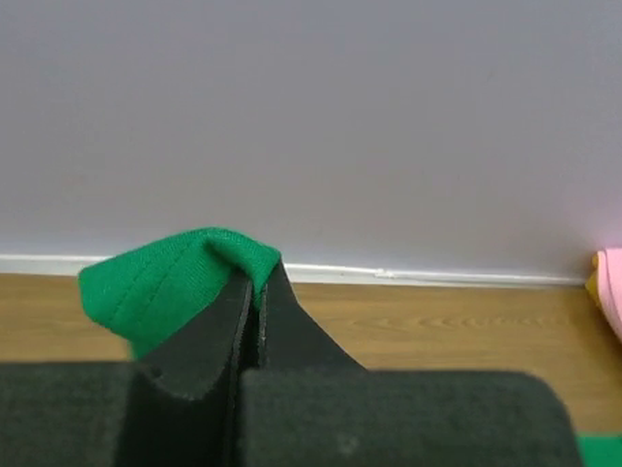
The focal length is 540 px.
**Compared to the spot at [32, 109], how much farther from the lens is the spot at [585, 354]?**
I'd say 0.229 m.

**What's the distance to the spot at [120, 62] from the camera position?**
About 0.513 m.

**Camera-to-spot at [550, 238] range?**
That's 0.796 m.

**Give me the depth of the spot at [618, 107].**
It's roughly 0.640 m from the lens.

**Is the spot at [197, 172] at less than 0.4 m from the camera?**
no

